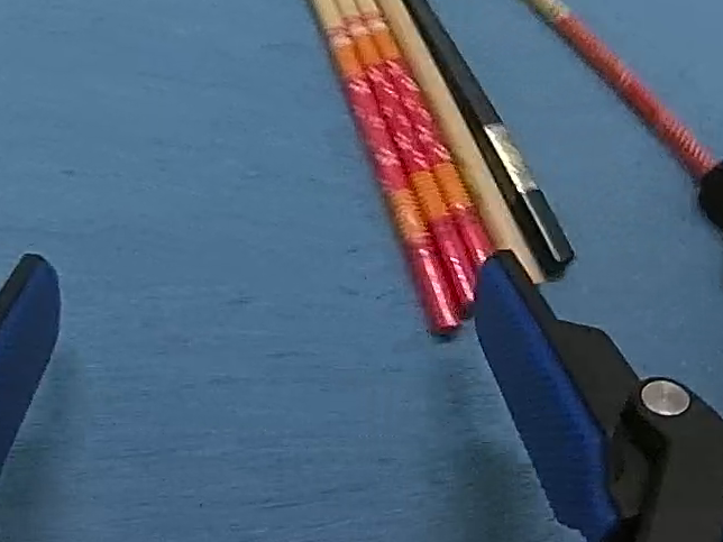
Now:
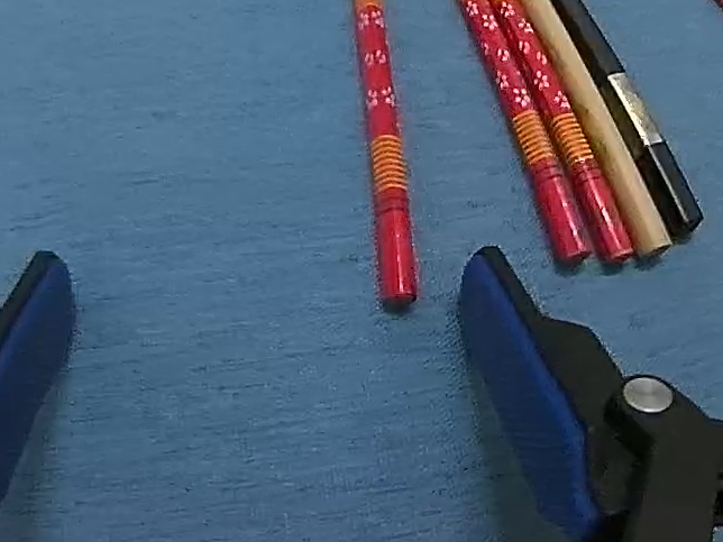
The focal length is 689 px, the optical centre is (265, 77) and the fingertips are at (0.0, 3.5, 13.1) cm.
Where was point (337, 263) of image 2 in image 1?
[255, 303]
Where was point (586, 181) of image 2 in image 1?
[463, 226]
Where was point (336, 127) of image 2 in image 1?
[241, 178]
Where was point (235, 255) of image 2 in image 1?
[162, 295]
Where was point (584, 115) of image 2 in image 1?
[461, 165]
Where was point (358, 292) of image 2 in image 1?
[276, 329]
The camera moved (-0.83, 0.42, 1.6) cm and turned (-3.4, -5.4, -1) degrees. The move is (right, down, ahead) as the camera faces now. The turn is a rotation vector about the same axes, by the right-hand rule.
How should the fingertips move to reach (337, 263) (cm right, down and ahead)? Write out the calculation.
Same point in image 1: (255, 303)
Lens distortion: too large to triangulate
Depth by eye ≈ 12.2 cm
Right of the camera = (x - centre x) * depth / focal length = (337 - 265) * 12.2 / 689 = 1.3 cm
Down from the camera = (y - centre y) * depth / focal length = (263 - 77) * 12.2 / 689 = 3.3 cm
From the fingertips = (right, down, depth) - fingertips = (1.3, 3.3, 12.2) - (0.0, 3.5, 13.1) = (1.3, -0.2, -0.9) cm
Between the fingers? yes
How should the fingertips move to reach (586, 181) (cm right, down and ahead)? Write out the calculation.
Same point in image 1: (463, 226)
Lens distortion: too large to triangulate
Depth by eye ≈ 12.8 cm
Right of the camera ≈ 6.5 cm
Down from the camera ≈ 2.1 cm
From the fingertips = (right, down, depth) - fingertips = (6.5, 2.1, 12.8) - (0.0, 3.5, 13.1) = (6.5, -1.4, -0.3) cm
Between the fingers? no
